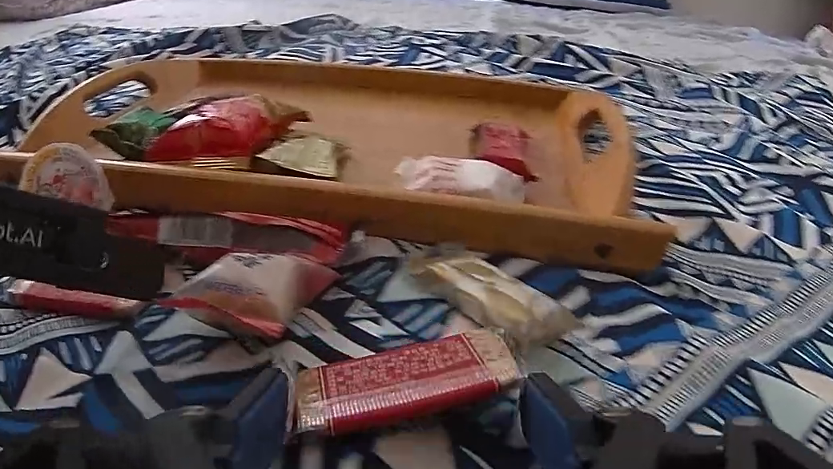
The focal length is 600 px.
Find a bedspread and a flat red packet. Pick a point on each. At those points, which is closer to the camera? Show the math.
Bedspread: at (814, 337), depth ~ 20.6 cm
Flat red packet: at (410, 385), depth ~ 15.1 cm
Depths: 15.1 < 20.6
Closer to the camera: flat red packet
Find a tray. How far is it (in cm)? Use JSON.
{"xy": [270, 200], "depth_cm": 26.9}
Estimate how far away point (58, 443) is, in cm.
7.4
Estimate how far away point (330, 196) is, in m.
0.262
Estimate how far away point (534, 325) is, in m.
0.197
